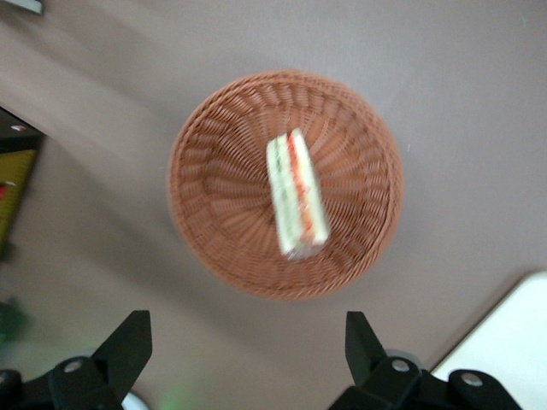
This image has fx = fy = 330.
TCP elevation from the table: 0.315 m
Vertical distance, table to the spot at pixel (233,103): 0.040 m
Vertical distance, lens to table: 0.454 m
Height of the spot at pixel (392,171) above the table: 0.061 m
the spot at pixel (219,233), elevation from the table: 0.022 m
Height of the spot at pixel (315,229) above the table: 0.123 m
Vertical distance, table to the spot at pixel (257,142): 0.016 m
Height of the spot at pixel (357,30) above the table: 0.000 m
